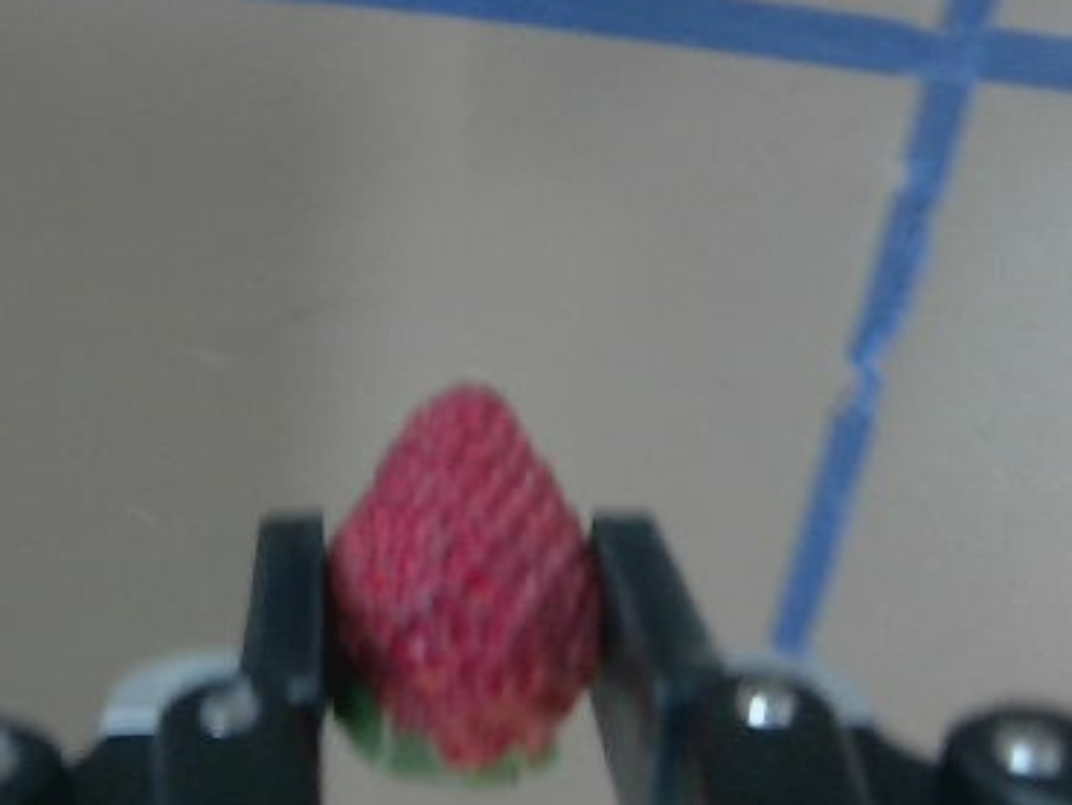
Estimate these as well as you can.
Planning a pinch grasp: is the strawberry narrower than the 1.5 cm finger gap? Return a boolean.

false

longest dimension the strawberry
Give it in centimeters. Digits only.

4.2

